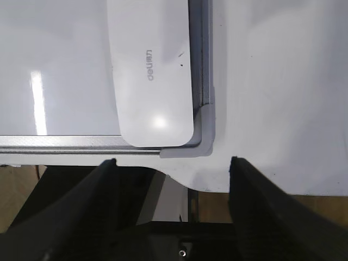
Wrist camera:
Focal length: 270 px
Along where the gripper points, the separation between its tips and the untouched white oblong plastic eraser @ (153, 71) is 10.2 cm.
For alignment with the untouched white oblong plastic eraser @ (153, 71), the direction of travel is left.
